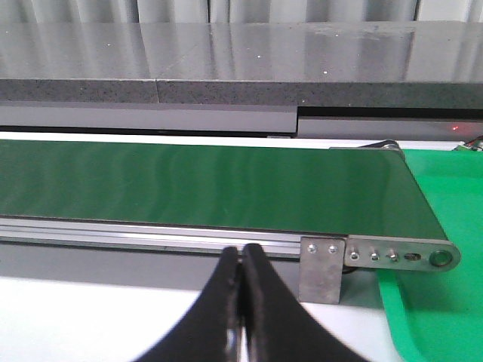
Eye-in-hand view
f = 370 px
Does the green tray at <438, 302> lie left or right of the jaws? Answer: right
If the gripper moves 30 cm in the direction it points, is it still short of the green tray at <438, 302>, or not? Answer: nope
